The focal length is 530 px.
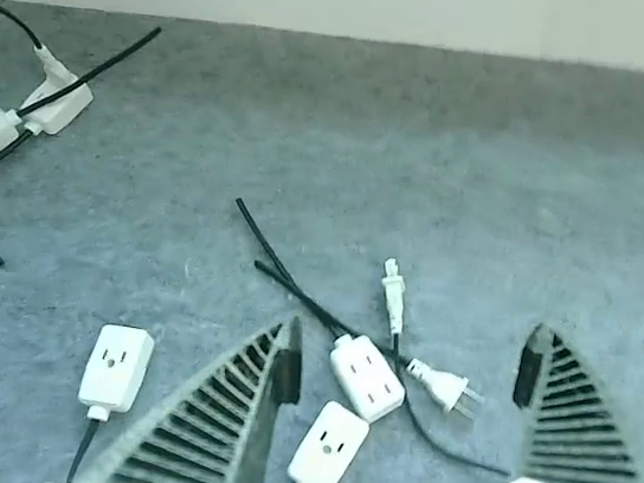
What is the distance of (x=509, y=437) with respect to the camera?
338mm

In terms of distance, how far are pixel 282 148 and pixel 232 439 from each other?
1.202ft

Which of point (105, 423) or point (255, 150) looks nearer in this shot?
point (105, 423)

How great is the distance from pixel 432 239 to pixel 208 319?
0.18 meters

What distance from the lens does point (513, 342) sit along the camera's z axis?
36.9 centimetres

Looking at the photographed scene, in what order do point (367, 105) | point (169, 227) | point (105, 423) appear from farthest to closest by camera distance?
point (367, 105), point (169, 227), point (105, 423)

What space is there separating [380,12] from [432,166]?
0.515 ft

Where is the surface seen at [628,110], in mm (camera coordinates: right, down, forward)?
(288, -123, 491)

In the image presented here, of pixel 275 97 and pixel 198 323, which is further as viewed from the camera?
pixel 275 97

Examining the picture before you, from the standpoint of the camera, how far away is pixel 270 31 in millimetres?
511

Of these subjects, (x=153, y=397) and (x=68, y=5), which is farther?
(x=68, y=5)

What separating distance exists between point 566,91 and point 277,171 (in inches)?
11.39

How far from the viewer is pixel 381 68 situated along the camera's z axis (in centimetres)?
49.8

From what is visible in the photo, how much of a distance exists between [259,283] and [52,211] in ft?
0.53

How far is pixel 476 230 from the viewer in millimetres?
415

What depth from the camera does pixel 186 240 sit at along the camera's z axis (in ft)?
1.29

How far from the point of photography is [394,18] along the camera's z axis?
49.0 centimetres

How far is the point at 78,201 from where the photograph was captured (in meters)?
0.41

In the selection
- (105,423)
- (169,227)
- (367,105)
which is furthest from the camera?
(367,105)

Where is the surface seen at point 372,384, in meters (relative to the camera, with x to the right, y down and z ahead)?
(0.031, 0.088, 0.331)

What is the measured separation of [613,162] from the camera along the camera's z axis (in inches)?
18.04

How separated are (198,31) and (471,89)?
261 millimetres

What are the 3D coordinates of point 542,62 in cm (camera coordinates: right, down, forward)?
(21.7, -17.7, 51.7)
